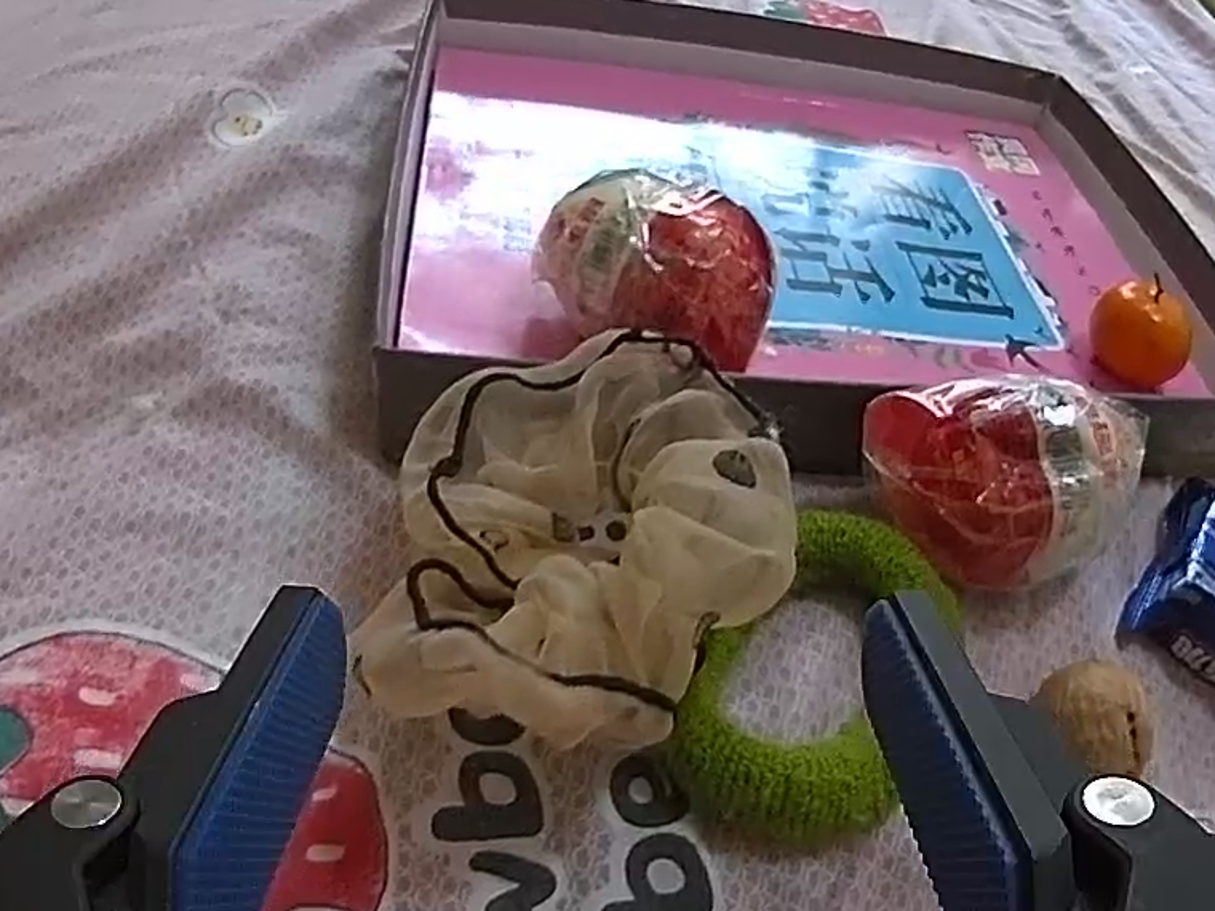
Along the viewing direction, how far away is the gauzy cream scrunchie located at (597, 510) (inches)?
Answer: 7.9 inches
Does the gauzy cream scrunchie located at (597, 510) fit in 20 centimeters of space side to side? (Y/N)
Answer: Y
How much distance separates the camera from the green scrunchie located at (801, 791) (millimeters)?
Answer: 174 millimeters
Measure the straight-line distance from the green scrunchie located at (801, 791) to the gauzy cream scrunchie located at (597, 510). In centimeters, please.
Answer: 7.1 centimeters
